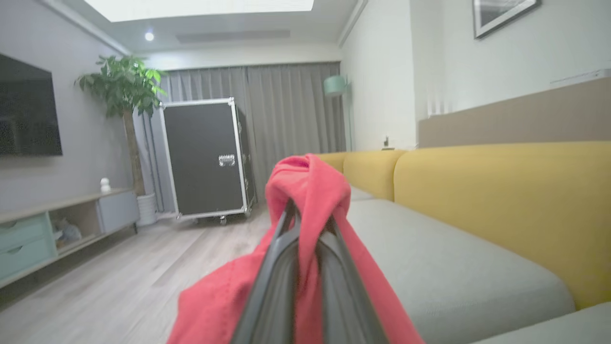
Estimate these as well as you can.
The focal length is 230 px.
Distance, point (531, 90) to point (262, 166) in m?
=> Around 2.95 m
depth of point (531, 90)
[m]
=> Around 1.18 m
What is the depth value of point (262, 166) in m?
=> Around 3.48 m
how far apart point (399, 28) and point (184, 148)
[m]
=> Around 2.20 m
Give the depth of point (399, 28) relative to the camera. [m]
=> Around 1.85 m
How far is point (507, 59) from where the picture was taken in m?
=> Around 1.28 m
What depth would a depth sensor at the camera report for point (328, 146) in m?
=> Around 3.56 m
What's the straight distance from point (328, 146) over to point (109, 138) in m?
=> Around 2.74 m
